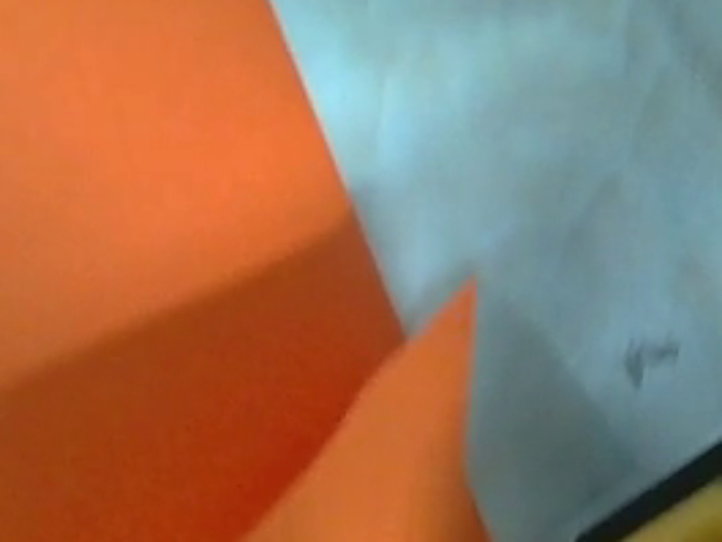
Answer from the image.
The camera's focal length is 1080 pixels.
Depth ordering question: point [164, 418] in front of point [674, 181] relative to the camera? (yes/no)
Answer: yes
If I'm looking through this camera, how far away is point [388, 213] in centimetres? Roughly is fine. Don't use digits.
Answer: fourteen centimetres
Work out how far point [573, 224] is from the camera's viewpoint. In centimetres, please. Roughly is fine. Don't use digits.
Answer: seventeen centimetres
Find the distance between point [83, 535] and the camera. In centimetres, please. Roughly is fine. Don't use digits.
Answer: eleven centimetres
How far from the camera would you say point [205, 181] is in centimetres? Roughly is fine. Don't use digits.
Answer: thirteen centimetres
